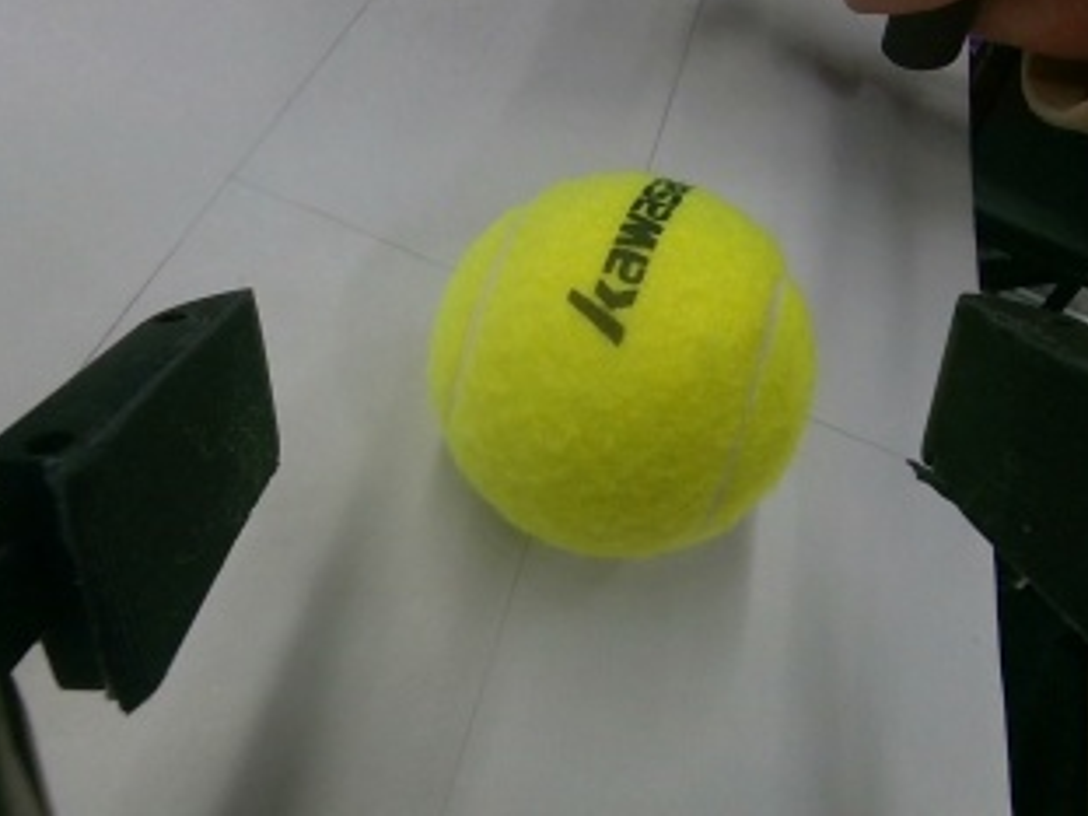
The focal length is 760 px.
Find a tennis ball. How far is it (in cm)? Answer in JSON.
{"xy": [620, 351], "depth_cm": 10.5}
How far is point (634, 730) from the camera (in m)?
0.14
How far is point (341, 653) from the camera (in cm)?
13.1
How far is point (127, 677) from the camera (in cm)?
6.4
